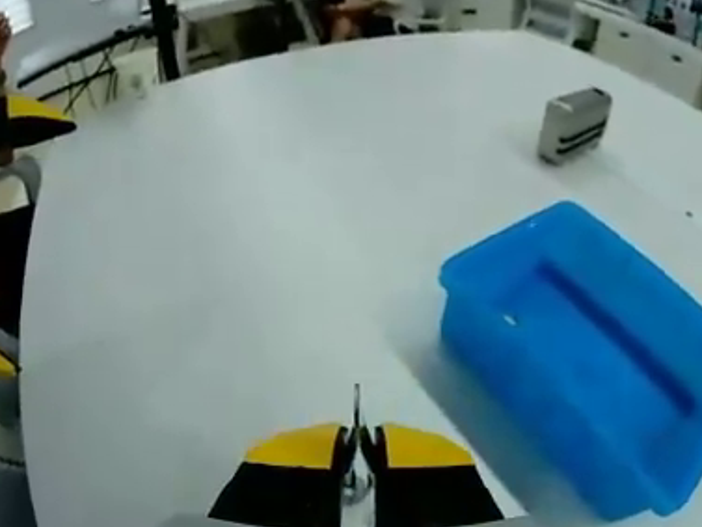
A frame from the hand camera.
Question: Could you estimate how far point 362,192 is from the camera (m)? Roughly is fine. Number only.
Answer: 0.33

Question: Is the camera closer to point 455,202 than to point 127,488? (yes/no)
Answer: No.

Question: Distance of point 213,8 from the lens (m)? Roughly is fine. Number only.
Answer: 1.58

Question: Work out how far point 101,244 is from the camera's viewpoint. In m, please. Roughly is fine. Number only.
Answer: 0.28

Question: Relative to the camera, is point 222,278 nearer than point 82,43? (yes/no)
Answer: Yes.

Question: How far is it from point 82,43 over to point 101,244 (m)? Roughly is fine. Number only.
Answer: 0.51

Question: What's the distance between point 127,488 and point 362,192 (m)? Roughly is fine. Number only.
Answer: 0.28

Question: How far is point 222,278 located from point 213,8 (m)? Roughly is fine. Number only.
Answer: 1.94

